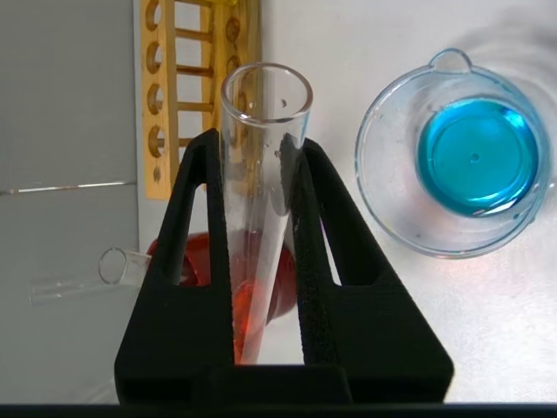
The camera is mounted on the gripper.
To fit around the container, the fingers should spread 0.100 meters.
